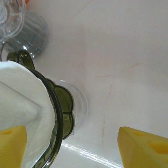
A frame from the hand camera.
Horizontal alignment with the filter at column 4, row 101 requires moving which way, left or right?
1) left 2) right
1

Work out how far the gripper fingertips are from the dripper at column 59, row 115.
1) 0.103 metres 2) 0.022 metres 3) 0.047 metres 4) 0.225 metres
2

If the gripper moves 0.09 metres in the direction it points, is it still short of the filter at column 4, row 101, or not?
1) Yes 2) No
2

